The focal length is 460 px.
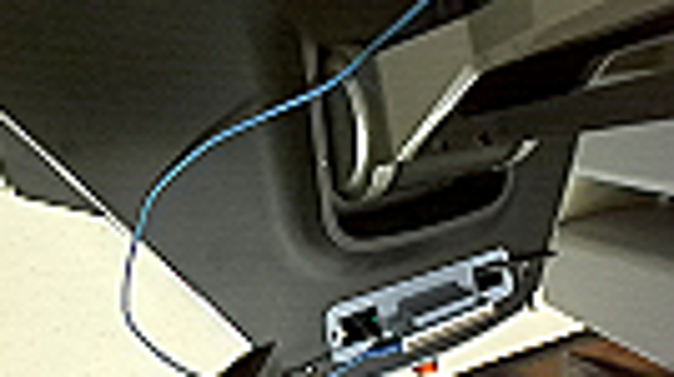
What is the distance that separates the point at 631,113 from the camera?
18.6cm

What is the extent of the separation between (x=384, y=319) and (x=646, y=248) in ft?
2.236

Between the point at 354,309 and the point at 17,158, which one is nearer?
the point at 17,158

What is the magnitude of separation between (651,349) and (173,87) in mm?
935

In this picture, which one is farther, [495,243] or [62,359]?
[62,359]

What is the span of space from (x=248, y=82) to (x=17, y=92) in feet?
0.513

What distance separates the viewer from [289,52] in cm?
37.3

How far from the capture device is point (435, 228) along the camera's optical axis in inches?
16.62

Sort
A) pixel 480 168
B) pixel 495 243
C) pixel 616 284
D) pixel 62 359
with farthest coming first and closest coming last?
pixel 616 284 > pixel 62 359 > pixel 495 243 > pixel 480 168

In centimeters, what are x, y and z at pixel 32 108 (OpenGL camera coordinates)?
(-20.8, 5.5, -31.5)

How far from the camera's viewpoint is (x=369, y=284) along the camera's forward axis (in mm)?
420

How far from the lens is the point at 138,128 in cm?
33.9

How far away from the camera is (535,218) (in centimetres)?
51.8

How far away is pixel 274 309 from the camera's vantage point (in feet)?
1.256

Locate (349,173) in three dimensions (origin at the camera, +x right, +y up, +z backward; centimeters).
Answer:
(1.0, 1.2, -34.5)

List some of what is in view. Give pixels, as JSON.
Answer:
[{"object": "blue cable", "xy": [243, 128]}]

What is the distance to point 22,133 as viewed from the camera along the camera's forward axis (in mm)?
313

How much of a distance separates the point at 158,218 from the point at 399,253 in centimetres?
21.4
